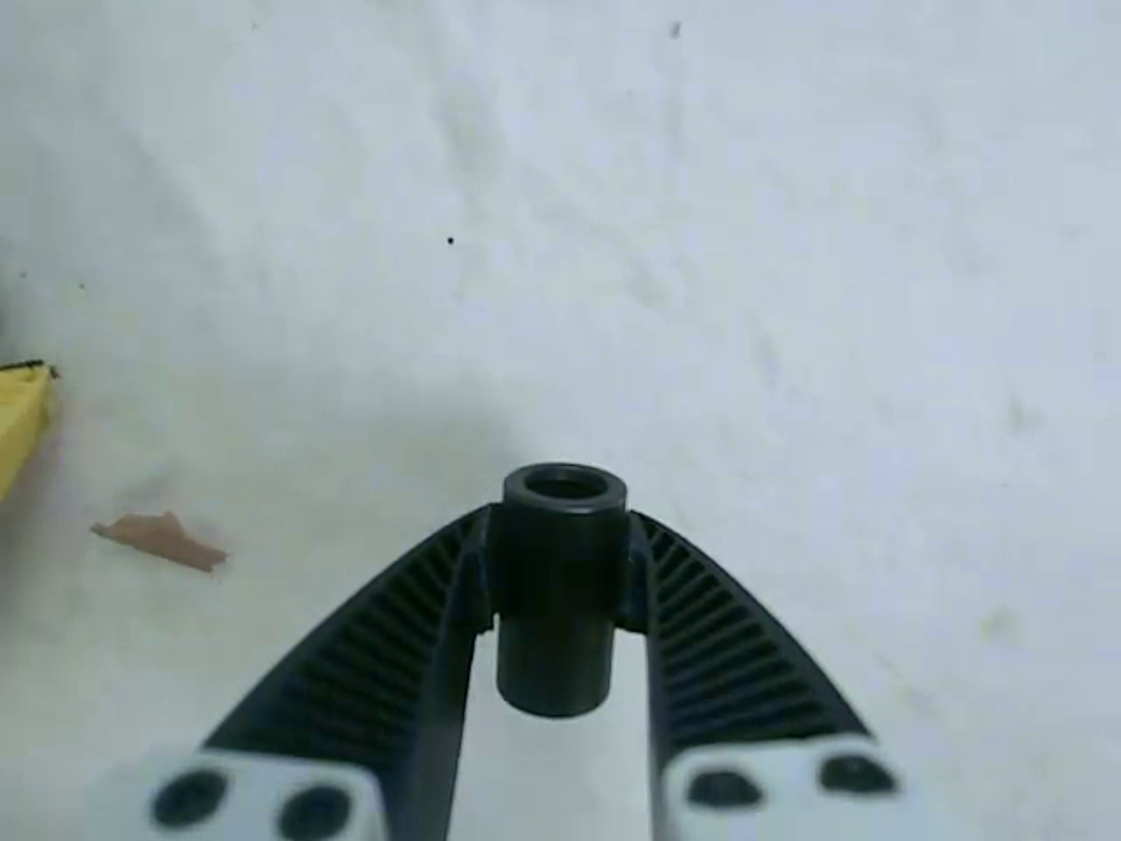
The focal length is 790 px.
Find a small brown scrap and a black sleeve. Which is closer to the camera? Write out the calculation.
Small brown scrap: at (158, 542), depth ≈ 15.8 cm
Black sleeve: at (561, 596), depth ≈ 12.1 cm
Depths: 12.1 < 15.8
Closer to the camera: black sleeve
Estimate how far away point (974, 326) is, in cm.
16.2
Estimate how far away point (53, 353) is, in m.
0.150
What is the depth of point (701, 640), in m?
0.099
